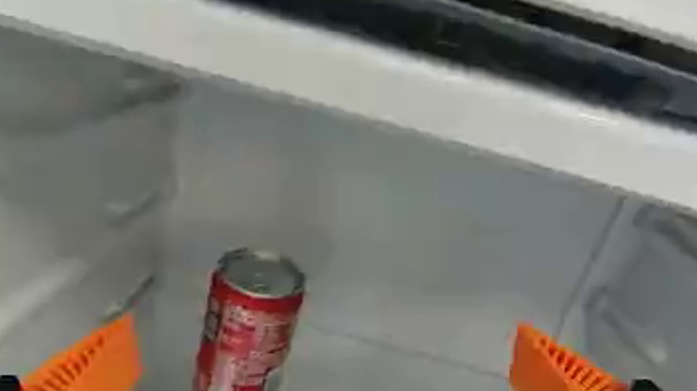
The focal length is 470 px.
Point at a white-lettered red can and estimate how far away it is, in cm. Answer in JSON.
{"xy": [245, 342], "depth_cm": 27.6}
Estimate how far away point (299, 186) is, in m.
0.405
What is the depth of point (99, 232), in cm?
30.7
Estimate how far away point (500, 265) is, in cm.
41.1
